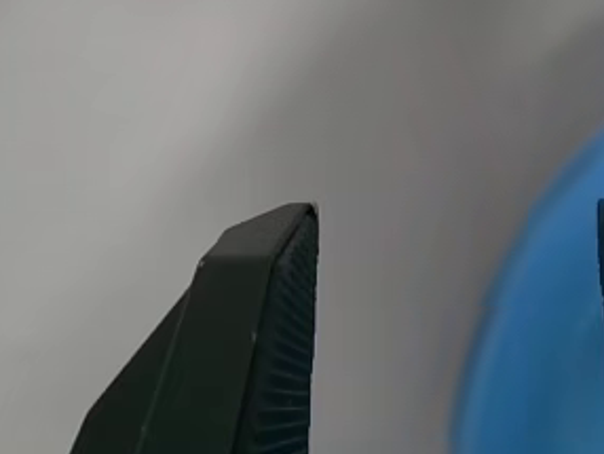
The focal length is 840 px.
Question: Looking at this photo, what's the depth of the point at 472,148?
Answer: approximately 17.2 centimeters

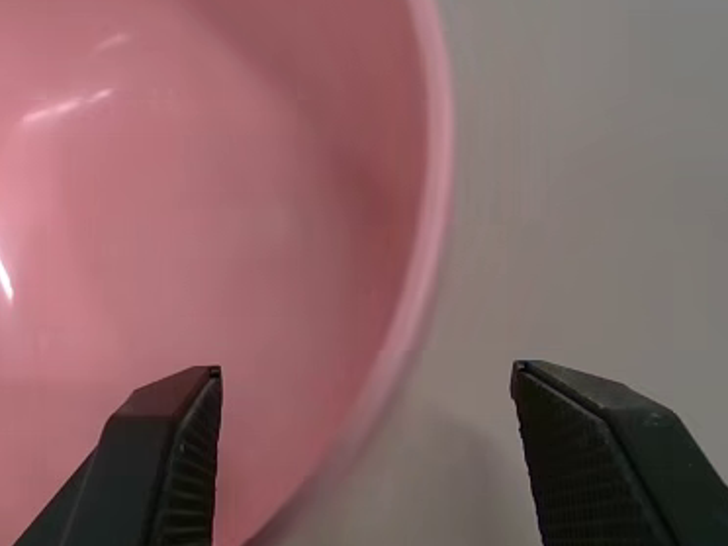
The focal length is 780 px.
Question: Looking at this photo, what's the depth of the point at 200,445?
Answer: approximately 8.3 centimeters

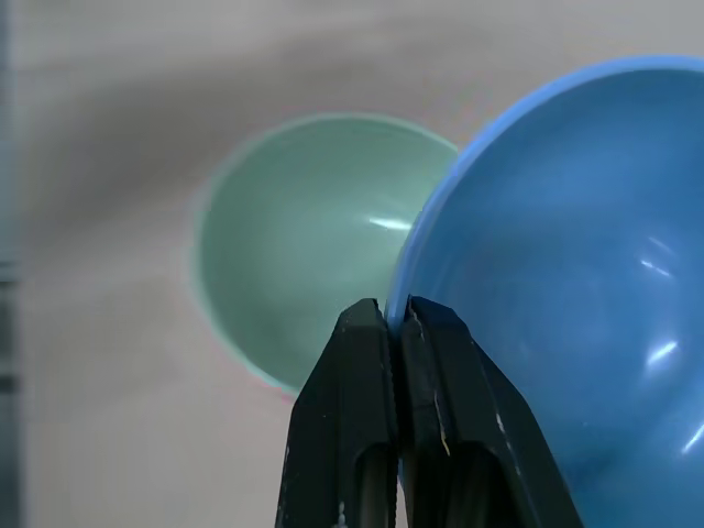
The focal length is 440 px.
Question: Looking at this photo, what's the depth of the point at 667,466?
Answer: approximately 13.1 centimeters

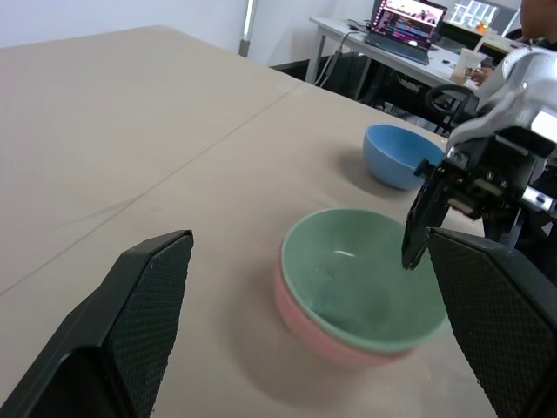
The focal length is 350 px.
Question: Looking at this photo, what's the depth of the point at 423,194?
Answer: approximately 24.4 centimeters

